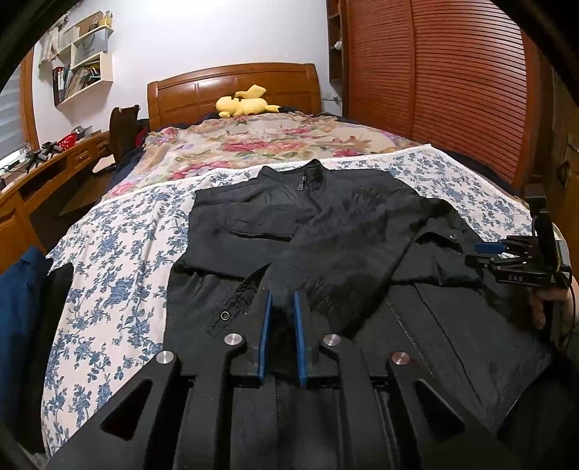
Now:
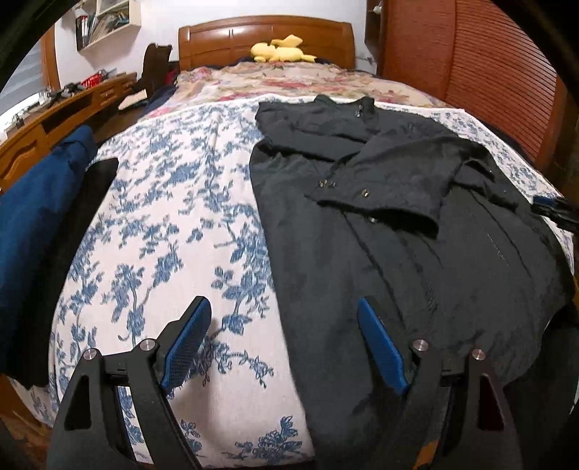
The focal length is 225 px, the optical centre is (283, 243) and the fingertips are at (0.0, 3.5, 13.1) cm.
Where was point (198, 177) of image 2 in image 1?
[129, 299]
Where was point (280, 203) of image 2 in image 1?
[184, 344]
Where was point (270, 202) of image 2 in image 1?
[177, 342]
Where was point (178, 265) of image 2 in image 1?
[110, 395]
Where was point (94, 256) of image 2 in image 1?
[60, 370]
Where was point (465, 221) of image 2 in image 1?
[390, 342]
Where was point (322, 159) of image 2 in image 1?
[233, 278]
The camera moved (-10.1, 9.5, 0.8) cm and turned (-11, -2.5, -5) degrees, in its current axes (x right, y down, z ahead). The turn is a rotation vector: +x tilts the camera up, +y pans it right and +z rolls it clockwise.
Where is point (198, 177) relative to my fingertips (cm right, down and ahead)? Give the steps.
In image 1: (129, 299)
Lens distortion: too large to triangulate
Estimated depth ≈ 26.6 cm
Right of the camera ≈ -10.9 cm
Down from the camera ≈ -8.6 cm
From the fingertips = (right, down, depth) - fingertips = (-10.9, -8.6, 26.6) - (0.0, 3.5, 13.1) = (-10.9, -12.1, 13.5) cm
Would the fingertips close on that exact spot? no
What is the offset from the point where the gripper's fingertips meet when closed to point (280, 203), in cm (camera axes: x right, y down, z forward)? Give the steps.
In image 1: (184, 344)
Lens distortion: too large to triangulate
Estimated depth ≈ 19.8 cm
Right of the camera = (x - centre x) · depth / focal length = (280 - 283) · 19.8 / 225 = -0.3 cm
Down from the camera = (y - centre y) · depth / focal length = (203 - 243) · 19.8 / 225 = -3.5 cm
From the fingertips = (right, down, depth) - fingertips = (-0.3, -3.5, 19.8) - (0.0, 3.5, 13.1) = (-0.3, -7.0, 6.7) cm
Would the fingertips close on that exact spot? no
